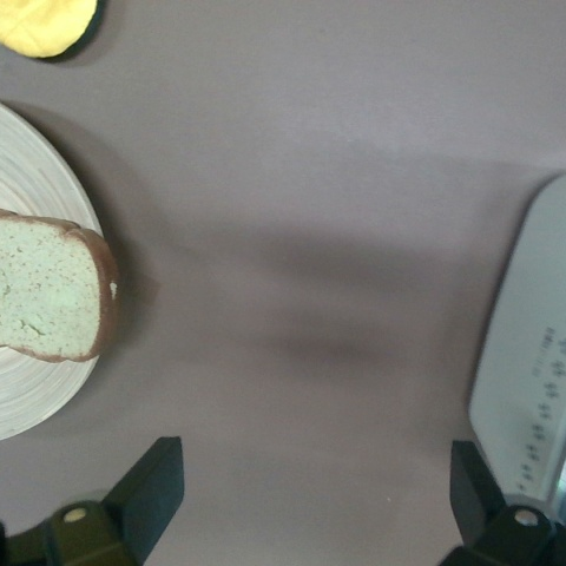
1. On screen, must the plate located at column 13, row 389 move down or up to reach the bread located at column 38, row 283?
up
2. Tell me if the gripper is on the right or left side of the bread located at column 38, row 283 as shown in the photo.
right
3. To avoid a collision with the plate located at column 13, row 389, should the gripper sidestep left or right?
right
